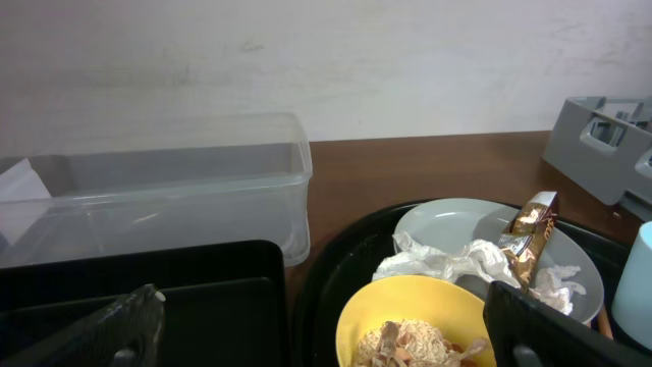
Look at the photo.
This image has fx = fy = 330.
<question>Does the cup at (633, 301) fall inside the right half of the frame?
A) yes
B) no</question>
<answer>A</answer>
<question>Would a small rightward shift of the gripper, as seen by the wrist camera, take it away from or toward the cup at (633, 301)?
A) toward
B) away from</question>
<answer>A</answer>
